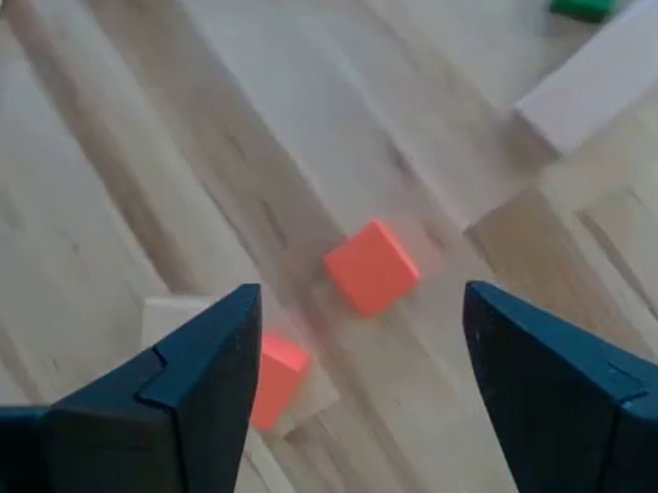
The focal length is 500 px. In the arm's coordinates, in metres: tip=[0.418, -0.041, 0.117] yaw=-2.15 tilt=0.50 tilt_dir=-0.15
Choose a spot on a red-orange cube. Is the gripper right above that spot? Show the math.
Red-orange cube: pixel (370, 267)
Going straight down, the gripper lands at: (398, 283)
Offset right in the image ≈ -0.012 m
Offset up in the image ≈ 0.007 m
Image right, in the arm's axes = (cos(yaw), sin(yaw)) = (cos(-2.15), sin(-2.15)) = (-0.547, -0.837)
Image up, in the arm's axes = (-sin(yaw), cos(yaw)) = (0.837, -0.547)
Move = offset right × image right + offset up × image up = -0.012 × (-0.547, -0.837) + 0.007 × (0.837, -0.547) = (0.012, 0.006) m
Target = tip + move = (0.418, -0.041) + (0.012, 0.006) = (0.430, -0.035) m
Distance to move = √(0.012² + 0.006²) = 0.013 m
Lined up (within 0.02 m)? 0.013 < 0.02, so yes
